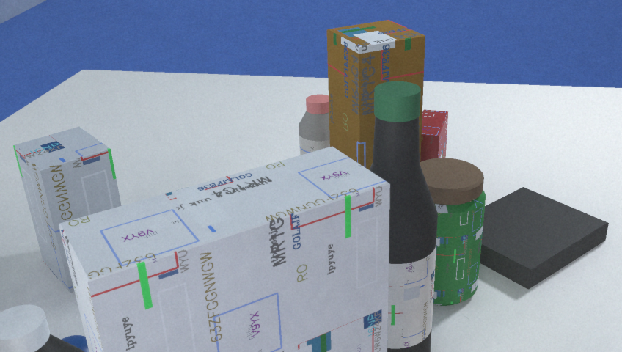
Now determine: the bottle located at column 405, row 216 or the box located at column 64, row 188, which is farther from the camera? The box.
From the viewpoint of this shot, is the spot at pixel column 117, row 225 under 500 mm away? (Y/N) Y.
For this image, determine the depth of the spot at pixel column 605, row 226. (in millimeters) 680 mm.
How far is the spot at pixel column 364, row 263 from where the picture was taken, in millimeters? 374 mm.
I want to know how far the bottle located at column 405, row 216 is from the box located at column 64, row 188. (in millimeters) 320 mm.
